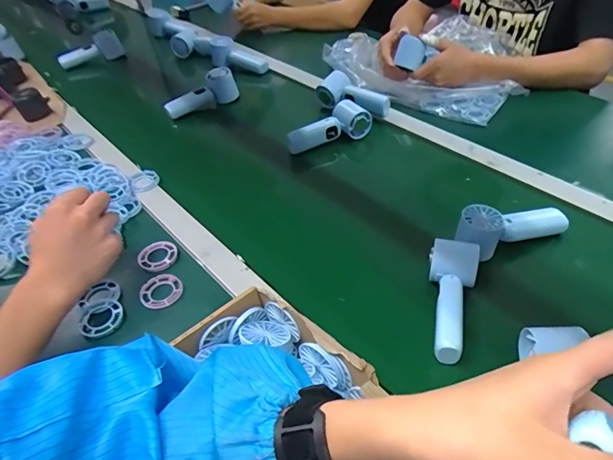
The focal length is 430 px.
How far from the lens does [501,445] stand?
186 millimetres

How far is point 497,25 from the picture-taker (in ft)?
3.39

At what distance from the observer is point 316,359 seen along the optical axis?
40.3cm

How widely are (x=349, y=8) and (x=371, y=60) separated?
0.37 m

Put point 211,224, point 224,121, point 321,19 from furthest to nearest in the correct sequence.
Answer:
1. point 321,19
2. point 224,121
3. point 211,224

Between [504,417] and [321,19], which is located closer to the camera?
[504,417]

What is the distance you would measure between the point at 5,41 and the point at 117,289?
0.78 m

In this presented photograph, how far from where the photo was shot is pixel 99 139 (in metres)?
0.80

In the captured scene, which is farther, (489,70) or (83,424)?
(489,70)

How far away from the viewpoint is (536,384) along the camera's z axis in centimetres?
19.5

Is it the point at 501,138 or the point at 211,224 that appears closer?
the point at 211,224

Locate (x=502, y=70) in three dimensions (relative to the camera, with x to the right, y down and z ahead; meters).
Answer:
(0.385, -0.312, 0.830)

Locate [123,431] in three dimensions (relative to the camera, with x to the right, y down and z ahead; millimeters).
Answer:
(-110, 122, 263)

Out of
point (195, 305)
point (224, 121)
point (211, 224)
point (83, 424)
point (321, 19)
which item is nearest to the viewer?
point (83, 424)

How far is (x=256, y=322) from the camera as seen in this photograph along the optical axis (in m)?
0.44

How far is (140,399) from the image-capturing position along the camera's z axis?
0.28 metres

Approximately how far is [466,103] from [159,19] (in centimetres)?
82.5

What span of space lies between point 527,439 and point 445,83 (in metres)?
0.77

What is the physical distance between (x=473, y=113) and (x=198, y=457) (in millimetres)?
754

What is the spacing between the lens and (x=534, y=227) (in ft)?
1.78

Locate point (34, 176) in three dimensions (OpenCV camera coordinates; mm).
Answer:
(-428, -84, 726)

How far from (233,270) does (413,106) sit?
51.1 centimetres

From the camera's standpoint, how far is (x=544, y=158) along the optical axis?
85.7cm
